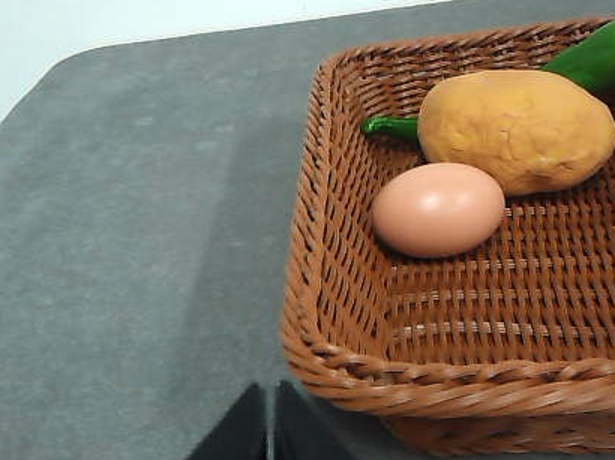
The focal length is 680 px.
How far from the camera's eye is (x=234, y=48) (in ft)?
2.19

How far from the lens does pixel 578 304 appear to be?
29.0cm

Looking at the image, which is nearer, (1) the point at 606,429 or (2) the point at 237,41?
(1) the point at 606,429

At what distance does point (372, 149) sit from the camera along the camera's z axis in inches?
15.93

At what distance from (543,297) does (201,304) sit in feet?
0.51

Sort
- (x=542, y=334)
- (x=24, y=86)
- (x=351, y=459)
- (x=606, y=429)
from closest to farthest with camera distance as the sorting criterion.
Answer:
1. (x=351, y=459)
2. (x=606, y=429)
3. (x=542, y=334)
4. (x=24, y=86)

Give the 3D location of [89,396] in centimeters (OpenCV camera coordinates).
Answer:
(-9.4, 7.2, 28.8)

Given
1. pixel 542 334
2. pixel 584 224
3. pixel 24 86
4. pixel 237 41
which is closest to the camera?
pixel 542 334

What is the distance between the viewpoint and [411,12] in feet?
2.23

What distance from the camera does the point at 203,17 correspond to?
69.6 centimetres

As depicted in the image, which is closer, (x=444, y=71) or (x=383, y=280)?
(x=383, y=280)

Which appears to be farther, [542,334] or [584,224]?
[584,224]

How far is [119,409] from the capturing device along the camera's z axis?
0.919 feet

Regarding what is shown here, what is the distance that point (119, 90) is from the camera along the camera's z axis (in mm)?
611

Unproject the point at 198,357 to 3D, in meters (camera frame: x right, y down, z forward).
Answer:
(-0.048, 0.057, 0.301)

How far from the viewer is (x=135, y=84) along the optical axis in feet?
2.03

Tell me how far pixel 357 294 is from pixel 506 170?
104 mm

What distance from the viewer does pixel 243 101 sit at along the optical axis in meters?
0.55

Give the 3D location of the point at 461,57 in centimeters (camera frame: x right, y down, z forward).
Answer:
(9.3, -10.5, 42.2)

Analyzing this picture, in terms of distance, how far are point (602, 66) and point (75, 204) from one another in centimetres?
31.7

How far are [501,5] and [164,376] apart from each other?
1.718 ft

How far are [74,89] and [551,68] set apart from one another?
17.00 inches

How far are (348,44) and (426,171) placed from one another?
346 millimetres
